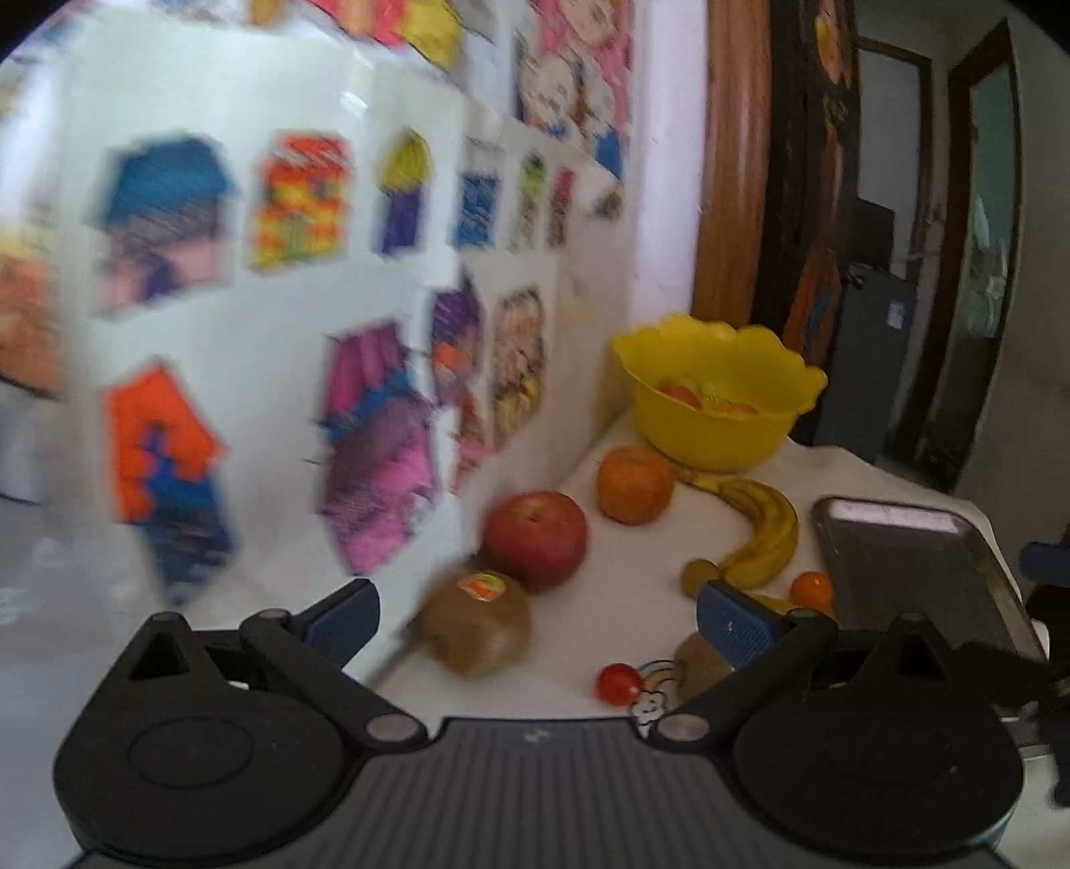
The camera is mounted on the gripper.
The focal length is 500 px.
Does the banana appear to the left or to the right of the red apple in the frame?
right
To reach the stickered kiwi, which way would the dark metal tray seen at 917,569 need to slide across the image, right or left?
left
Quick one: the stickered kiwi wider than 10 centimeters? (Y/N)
N
